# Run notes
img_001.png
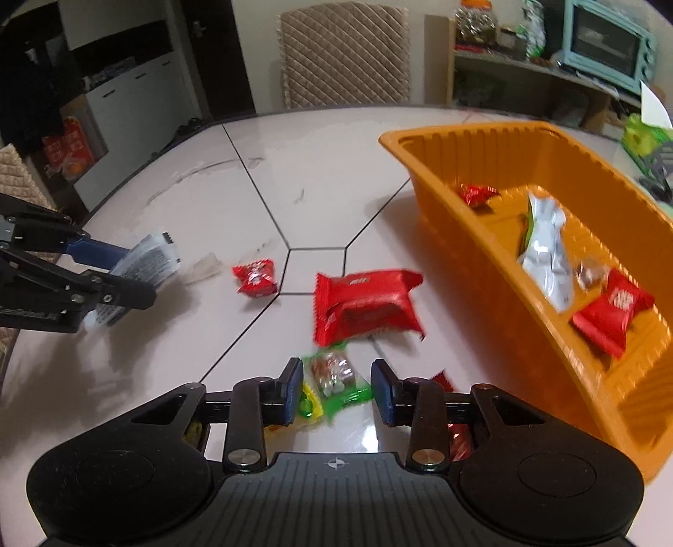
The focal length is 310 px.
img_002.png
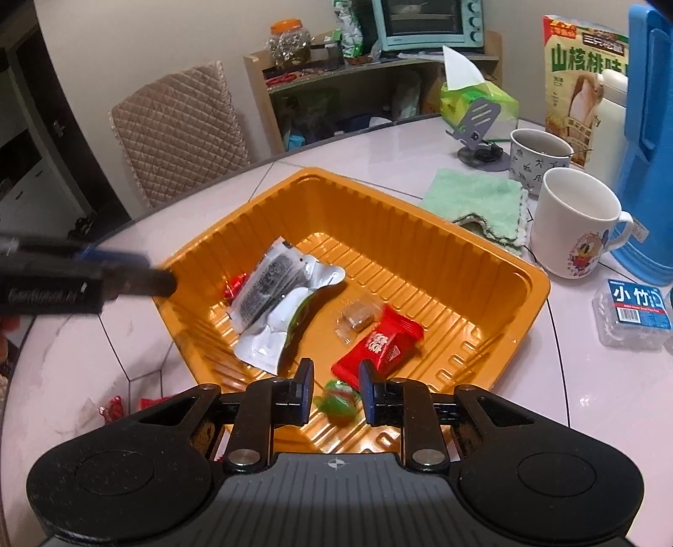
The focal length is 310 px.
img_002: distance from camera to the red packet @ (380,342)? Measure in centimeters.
around 21.8 cm
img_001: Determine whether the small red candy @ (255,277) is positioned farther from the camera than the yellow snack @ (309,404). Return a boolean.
true
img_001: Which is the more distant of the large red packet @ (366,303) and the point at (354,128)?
the point at (354,128)
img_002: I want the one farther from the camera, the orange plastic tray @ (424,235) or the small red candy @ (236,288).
the small red candy
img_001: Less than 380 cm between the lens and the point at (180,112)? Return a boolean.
true
